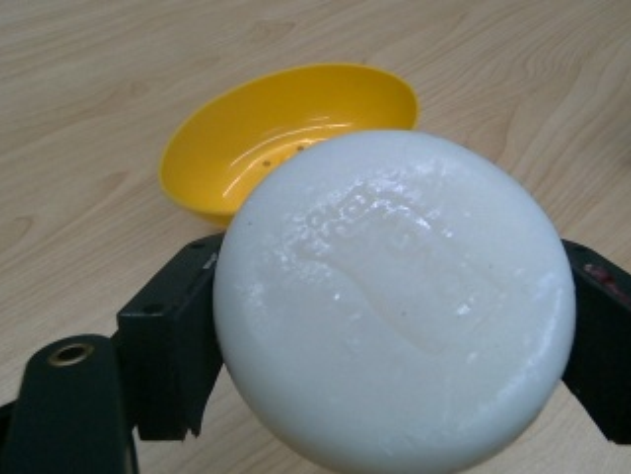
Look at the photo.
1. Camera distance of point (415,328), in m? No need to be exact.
0.06
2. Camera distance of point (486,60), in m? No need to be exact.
0.32
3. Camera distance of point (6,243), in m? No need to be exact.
0.22
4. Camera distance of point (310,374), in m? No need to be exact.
0.06
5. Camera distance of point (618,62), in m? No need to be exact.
0.33
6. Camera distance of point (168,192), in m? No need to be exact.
0.18
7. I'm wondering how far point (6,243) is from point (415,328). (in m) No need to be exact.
0.23
